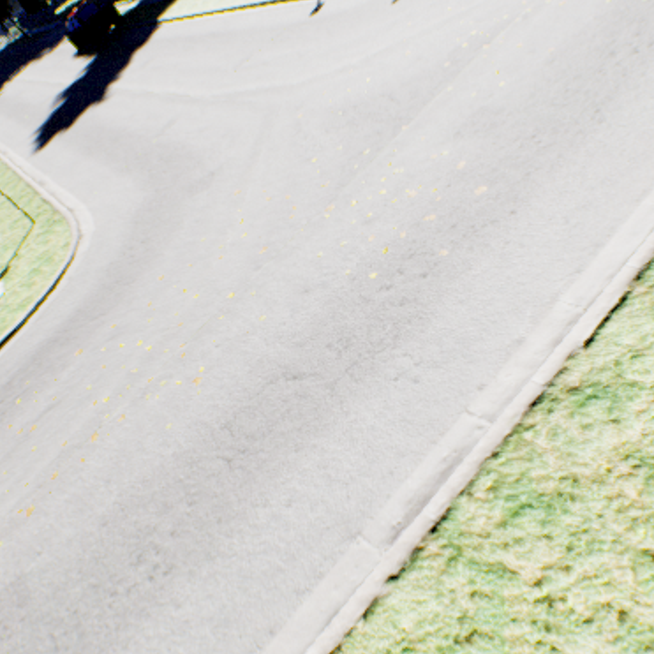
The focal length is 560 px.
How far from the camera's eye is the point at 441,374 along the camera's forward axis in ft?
16.8

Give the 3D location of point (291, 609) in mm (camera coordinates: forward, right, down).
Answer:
(4426, -262, 2208)

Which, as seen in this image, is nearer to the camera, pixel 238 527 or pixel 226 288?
pixel 238 527

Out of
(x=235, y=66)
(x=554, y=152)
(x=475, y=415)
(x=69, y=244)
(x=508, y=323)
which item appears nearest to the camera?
(x=475, y=415)

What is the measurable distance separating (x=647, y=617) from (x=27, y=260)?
13.2m

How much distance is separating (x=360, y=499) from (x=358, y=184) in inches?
188

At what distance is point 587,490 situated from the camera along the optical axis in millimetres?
3722

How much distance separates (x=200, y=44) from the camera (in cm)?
1875

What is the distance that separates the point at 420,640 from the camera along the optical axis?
12.1 feet

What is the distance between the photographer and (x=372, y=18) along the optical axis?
12.1 meters

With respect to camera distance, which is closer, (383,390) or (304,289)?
(383,390)

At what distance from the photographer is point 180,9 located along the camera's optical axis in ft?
80.0

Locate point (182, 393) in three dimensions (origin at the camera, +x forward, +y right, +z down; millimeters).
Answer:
(6923, -1723, 811)

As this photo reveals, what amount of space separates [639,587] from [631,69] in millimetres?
5989

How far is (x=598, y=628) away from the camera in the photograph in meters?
3.21

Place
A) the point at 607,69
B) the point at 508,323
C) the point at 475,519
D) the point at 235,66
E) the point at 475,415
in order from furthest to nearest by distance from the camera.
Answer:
1. the point at 235,66
2. the point at 607,69
3. the point at 508,323
4. the point at 475,415
5. the point at 475,519

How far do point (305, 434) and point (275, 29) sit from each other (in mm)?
13604

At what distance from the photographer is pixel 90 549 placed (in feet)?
19.7

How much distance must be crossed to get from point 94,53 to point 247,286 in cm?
2720

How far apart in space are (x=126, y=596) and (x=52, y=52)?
43.3 metres

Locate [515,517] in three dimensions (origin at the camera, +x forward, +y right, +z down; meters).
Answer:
(3.86, 1.33, 1.33)

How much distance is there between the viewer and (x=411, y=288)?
6.08 m

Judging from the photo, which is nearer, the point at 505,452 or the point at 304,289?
the point at 505,452
